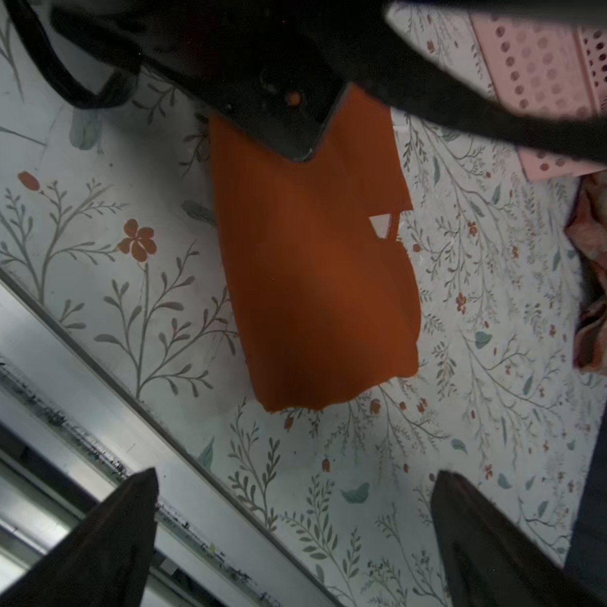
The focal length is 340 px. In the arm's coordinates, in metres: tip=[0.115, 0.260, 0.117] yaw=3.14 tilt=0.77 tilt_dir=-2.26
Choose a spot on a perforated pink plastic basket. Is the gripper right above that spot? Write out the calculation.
Perforated pink plastic basket: at (566, 72)
Spot straight below the gripper: (202, 416)
Offset right in the picture ≈ 0.337 m
Offset up in the picture ≈ 0.291 m
Picture right, in the arm's axes = (cos(yaw), sin(yaw)) = (cos(3.14), sin(3.14)) = (-1.000, 0.002)
Picture up, in the arm's axes = (-sin(yaw), cos(yaw)) = (-0.002, -1.000)
Move = offset right × picture right + offset up × picture up = 0.337 × (-1.000, 0.002) + 0.291 × (-0.002, -1.000) = (-0.338, -0.290) m
New position = tip + move = (0.115, 0.260) + (-0.338, -0.290) = (-0.223, -0.030) m
Length of the move = √((-0.338)² + (-0.290)²) = 0.445 m
Lined up (within 0.02 m)? 0.445 ≥ 0.02, so no
